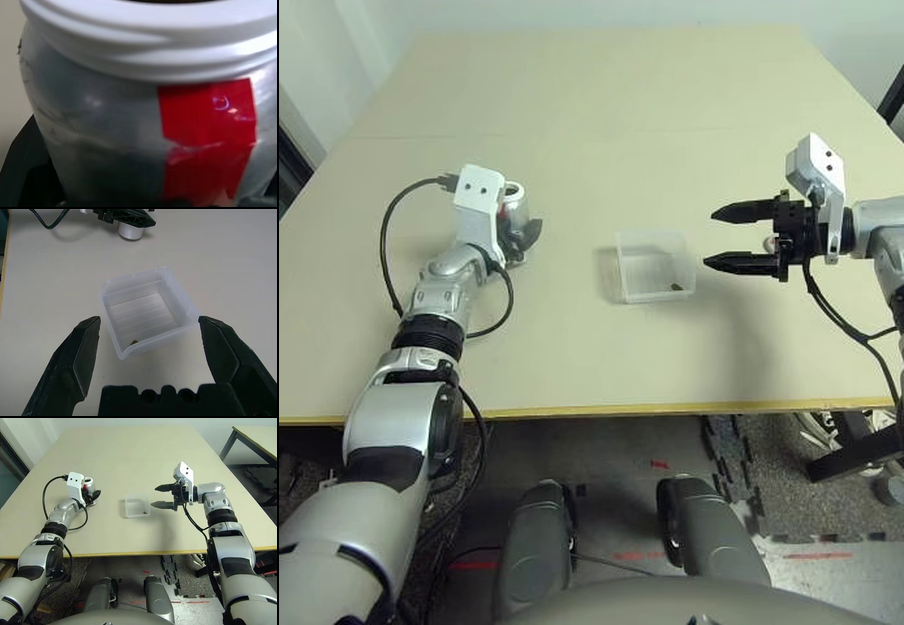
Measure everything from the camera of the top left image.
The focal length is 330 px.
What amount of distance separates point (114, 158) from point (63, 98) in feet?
0.050

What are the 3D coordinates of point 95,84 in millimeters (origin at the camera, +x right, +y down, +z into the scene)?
(-8, -4, 60)

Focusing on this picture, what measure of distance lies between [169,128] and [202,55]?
0.014 metres

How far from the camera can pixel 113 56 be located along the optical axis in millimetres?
56

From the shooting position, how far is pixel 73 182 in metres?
0.075

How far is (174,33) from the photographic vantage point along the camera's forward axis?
53 mm

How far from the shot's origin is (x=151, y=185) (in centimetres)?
6.5

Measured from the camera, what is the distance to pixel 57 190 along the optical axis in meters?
0.085

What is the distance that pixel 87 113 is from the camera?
0.202 ft

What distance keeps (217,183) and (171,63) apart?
2.6 centimetres

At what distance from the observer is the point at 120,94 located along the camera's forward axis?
59mm

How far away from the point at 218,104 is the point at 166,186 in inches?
0.73

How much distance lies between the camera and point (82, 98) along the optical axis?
6.1 cm

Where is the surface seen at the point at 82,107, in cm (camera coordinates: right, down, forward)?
(-1.1, 0.1, 6.2)

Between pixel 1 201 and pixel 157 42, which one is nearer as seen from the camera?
pixel 157 42

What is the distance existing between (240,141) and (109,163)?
0.025 meters

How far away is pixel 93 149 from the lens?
0.064 meters

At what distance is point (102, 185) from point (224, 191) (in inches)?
0.97

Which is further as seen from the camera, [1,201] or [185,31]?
[1,201]

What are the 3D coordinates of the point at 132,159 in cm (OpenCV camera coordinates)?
(-0.1, 1.0, 6.1)
